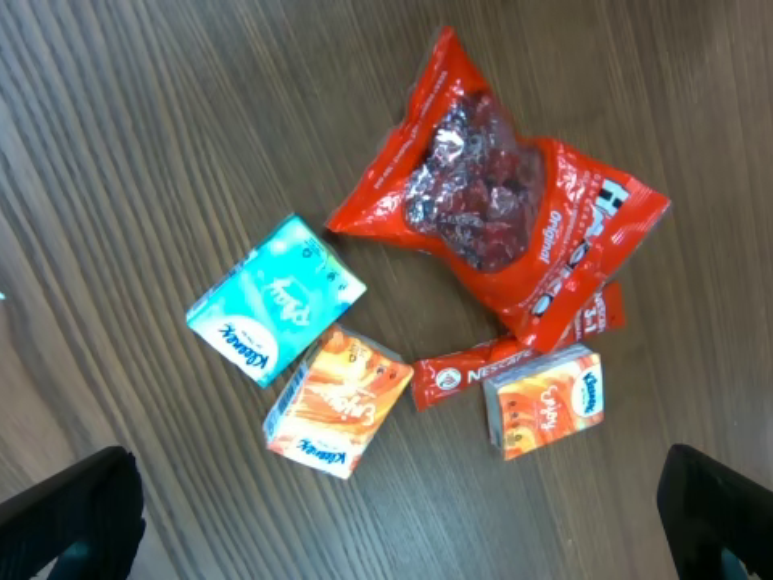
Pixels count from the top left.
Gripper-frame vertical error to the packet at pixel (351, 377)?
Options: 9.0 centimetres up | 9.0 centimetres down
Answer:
9.0 centimetres down
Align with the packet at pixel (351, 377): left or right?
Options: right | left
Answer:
left
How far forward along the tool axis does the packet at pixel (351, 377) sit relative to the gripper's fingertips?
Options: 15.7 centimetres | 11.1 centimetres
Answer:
15.7 centimetres
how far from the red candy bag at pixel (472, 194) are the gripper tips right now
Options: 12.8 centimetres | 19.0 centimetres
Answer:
19.0 centimetres
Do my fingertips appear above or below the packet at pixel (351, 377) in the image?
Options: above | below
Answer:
below
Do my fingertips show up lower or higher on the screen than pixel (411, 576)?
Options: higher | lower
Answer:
higher
